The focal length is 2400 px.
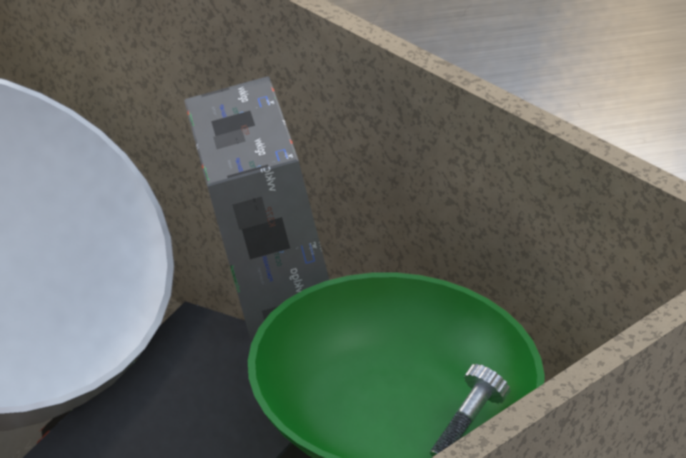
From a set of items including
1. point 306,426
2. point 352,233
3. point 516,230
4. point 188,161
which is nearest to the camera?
point 306,426

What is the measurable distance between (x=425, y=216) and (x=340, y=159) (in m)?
0.055

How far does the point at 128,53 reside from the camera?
1.223m

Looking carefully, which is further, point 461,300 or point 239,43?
point 239,43

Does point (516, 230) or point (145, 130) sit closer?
point (516, 230)

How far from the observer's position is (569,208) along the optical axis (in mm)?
1032

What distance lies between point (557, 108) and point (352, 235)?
1.124 feet

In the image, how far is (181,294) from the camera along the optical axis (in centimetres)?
127.7

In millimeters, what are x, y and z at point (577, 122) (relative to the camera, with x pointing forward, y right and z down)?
(1447, 141, -64)

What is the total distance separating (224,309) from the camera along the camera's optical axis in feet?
4.113

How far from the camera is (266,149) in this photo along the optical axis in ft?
3.356

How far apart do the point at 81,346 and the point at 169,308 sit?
19.4 centimetres

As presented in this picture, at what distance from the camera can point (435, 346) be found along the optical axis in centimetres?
102.5

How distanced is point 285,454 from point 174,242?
295 millimetres

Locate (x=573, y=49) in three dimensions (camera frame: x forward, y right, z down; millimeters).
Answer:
(1518, 146, -113)

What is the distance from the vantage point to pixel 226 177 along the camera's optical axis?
3.311ft

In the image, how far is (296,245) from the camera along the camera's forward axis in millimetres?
1029

